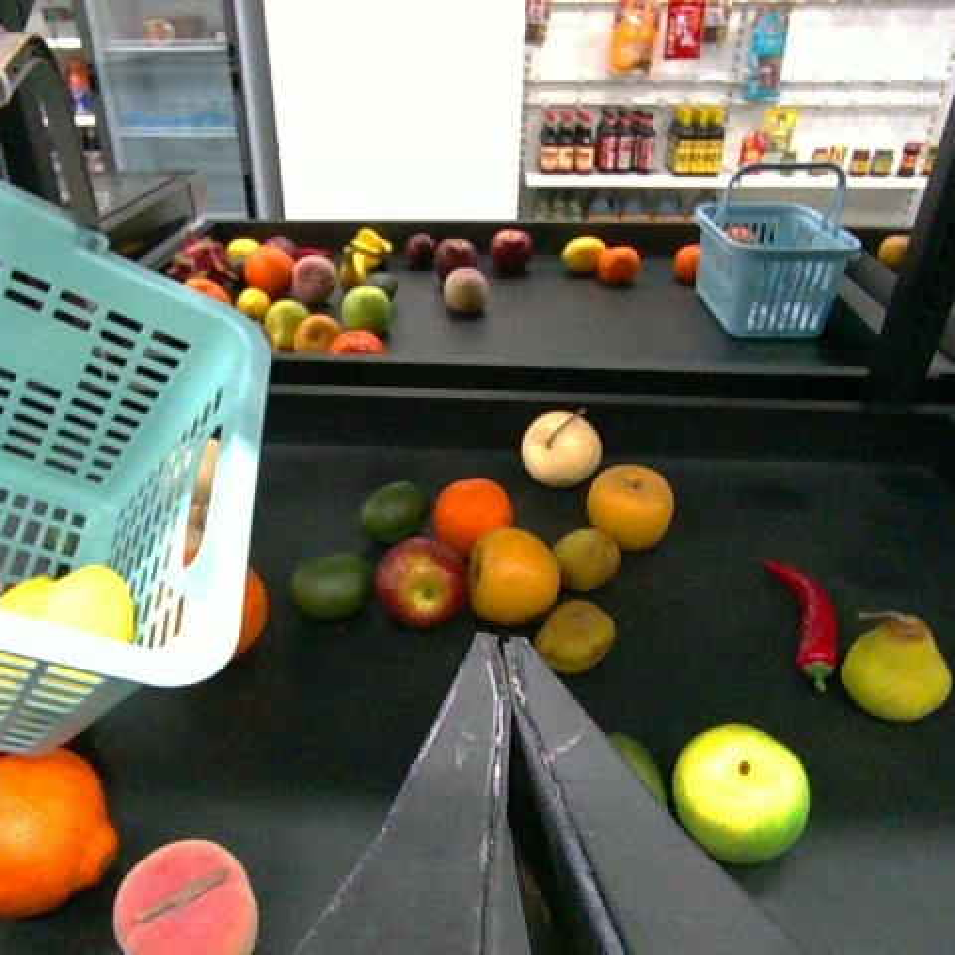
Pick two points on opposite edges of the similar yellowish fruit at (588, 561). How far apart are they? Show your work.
True span ≈ 5.8 cm
Endpoints: (581, 530), (595, 588)
Apparent span = √((595 - 581)² + (588 - 530)²) = 60 px
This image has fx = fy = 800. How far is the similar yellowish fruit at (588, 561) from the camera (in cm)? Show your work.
Depth = focal length · true span / apparent span = 800 · 5.8 / 60 = 77.3 cm
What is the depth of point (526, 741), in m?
0.080
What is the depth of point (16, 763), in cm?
50.5
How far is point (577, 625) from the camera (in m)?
0.674
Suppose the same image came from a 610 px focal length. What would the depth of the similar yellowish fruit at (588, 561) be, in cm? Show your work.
Depth = focal length · true span / apparent span = 610 · 5.8 / 60 = 59.0 cm
